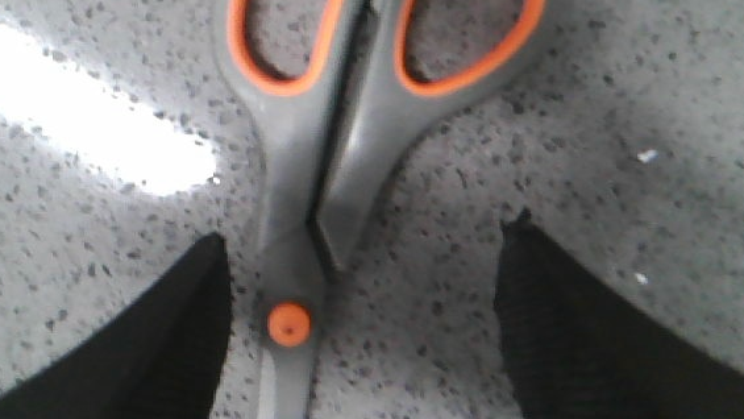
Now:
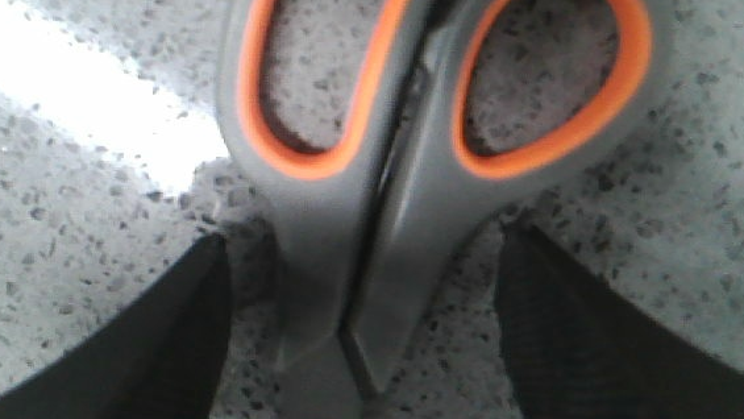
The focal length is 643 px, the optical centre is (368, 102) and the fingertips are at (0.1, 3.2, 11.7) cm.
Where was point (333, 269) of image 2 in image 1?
[301, 172]
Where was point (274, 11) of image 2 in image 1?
out of view
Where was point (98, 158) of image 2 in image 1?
[115, 84]
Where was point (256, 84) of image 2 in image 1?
[242, 23]
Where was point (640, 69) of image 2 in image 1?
[539, 11]
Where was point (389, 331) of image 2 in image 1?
[347, 220]
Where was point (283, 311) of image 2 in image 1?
[263, 205]
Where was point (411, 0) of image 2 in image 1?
out of view
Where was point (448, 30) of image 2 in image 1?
out of view
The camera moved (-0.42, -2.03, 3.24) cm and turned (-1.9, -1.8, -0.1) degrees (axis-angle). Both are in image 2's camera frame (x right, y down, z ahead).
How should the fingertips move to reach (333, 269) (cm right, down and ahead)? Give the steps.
Match in image 1: (301, 172)
Lens distortion: small
With the camera's turn undone = (301, 172) rotated by (1.9, 1.8, 0.1) degrees = (321, 150)
Shift in y = 150 - 269 = -119 px
Pixels from centre = 150 - 102 = 48 px
Depth = (focal length · move down - pixels from centre · move ahead) / shift = (643 · (-2.03) - 48 · 3.24) / (-119) = (-1305.29 - 155.52) / (-119) = -1460.81 / (-119) = 12.3 cm
Right of the camera = (x - centre x) · depth / focal length = (333 - 368) · 12.3 / 643 = -0.7 cm
Down from the camera = (y - centre y) · depth / focal length = (269 - 102) · 12.3 / 643 = 3.2 cm
Offset = (right, down, depth) - fingertips = (-0.7, 3.2, 12.3) - (0.1, 3.2, 11.7) = (-0.8, 0.0, 0.6) cm
If I closed now, would that point be between the fingertips? maybe
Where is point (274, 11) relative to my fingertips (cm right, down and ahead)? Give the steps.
Match in image 1: out of view, so can't triangulate
Estimated depth ≈ 12.3 cm
Right of the camera = (x - centre x) · depth / focal length = (274 - 368) · 12.3 / 643 = -1.8 cm
Down from the camera = (y - centre y) · depth / focal length = (11 - 102) · 12.3 / 643 = -1.7 cm
Offset = (right, down, depth) - fingertips = (-1.8, -1.7, 12.3) - (0.1, 3.2, 11.7) = (-1.9, -4.9, 0.6) cm
If I closed now, would that point be between the fingertips? no
